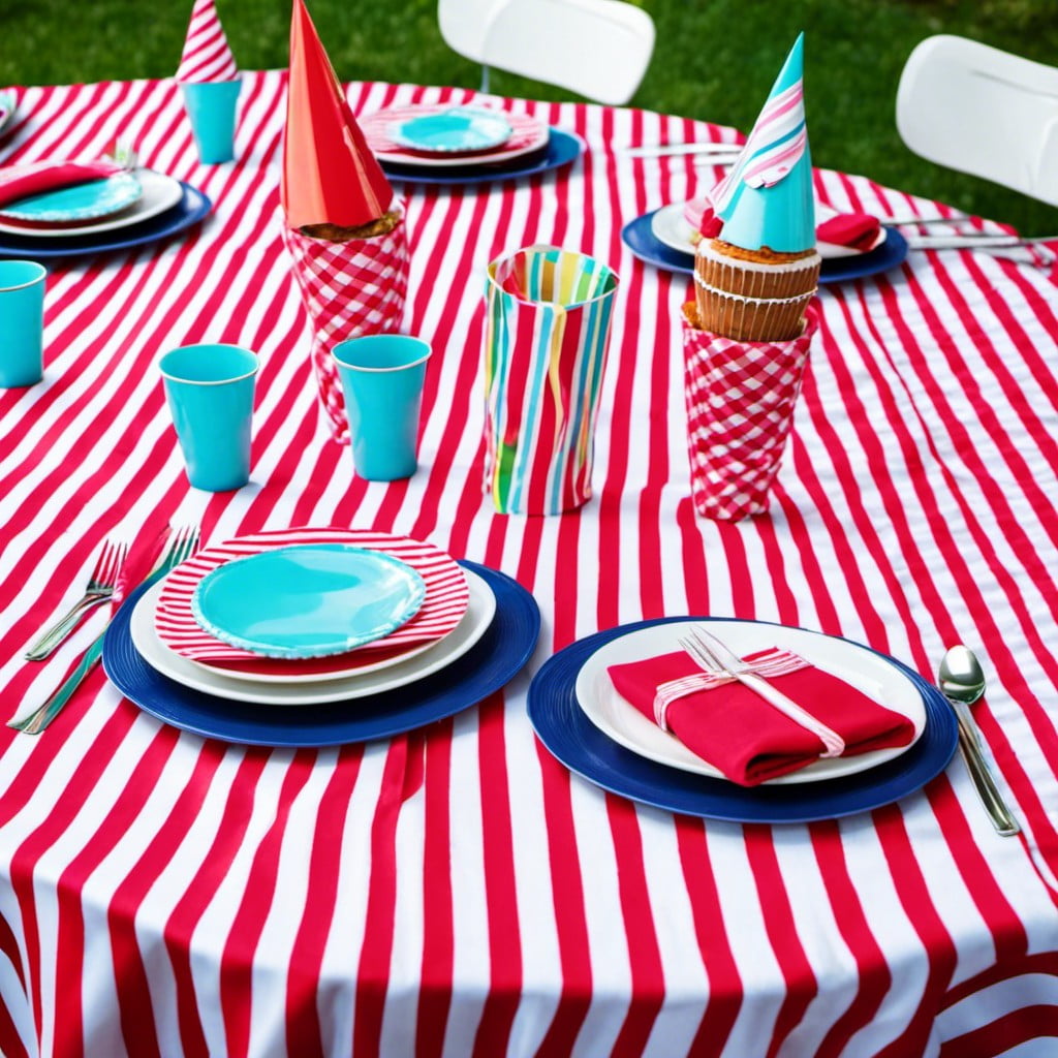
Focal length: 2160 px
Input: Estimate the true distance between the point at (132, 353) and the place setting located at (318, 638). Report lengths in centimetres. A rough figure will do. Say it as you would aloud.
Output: seventy centimetres
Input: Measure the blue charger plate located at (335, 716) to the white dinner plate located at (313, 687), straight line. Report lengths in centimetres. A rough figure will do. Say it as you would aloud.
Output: three centimetres
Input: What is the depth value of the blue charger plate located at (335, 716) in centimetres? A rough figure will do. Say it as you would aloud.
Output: one hundred fifty-seven centimetres
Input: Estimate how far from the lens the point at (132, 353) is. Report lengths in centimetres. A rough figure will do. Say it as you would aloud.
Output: two hundred twenty centimetres
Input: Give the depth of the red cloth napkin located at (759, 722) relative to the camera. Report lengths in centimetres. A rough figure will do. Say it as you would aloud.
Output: one hundred fifty centimetres
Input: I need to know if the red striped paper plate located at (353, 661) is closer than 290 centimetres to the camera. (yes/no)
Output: yes
